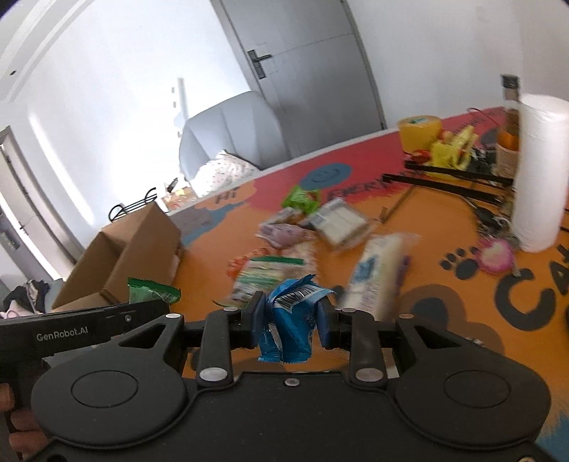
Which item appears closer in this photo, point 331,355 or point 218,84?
point 331,355

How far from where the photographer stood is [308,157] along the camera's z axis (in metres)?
0.551

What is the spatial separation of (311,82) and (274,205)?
1.622 metres

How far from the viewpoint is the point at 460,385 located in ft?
0.149

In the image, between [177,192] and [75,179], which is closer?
[177,192]

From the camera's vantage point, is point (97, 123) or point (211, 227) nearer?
point (211, 227)

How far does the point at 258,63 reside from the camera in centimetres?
157.3

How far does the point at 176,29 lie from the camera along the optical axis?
1352 millimetres

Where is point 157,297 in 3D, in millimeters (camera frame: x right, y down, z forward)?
(-108, 50, 188)

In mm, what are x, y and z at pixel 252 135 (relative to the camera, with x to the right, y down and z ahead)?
(-166, -410, 1039)

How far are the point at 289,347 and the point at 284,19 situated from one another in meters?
1.987

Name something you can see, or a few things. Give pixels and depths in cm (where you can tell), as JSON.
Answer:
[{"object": "crumpled blue snack packet", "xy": [292, 313], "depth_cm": 11.6}, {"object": "green packet", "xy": [151, 292]}, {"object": "box", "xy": [121, 256]}, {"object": "white paper roll", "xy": [539, 171]}]

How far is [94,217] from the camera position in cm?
225.5

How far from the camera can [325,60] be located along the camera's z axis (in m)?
1.571

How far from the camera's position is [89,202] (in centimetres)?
214.2

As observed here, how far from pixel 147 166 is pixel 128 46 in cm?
106.7

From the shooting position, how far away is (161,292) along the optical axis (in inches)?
7.54

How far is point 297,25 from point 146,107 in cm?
129.2
